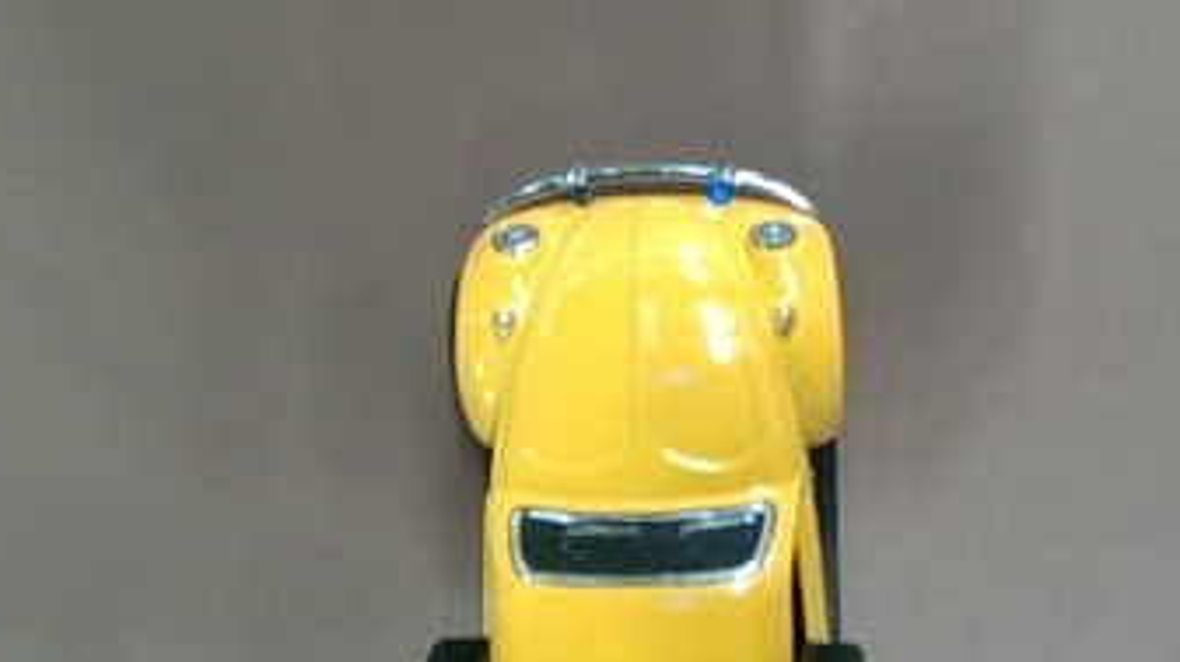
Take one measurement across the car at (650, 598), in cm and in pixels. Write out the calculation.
Real span ≈ 4.0 cm
Opposite edges: (484, 598), (835, 598)
Apparent span = 835 - 484 = 351 px
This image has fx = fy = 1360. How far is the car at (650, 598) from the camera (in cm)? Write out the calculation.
Distance = focal length * real span / apparent span = 1360 * 4.0 / 351 = 15.5 cm
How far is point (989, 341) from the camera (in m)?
0.18
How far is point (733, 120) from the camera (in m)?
0.18
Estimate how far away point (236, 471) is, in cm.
18.3
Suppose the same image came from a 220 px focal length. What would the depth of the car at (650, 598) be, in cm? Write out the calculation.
Distance = focal length * real span / apparent span = 220 * 4.0 / 351 = 2.5 cm
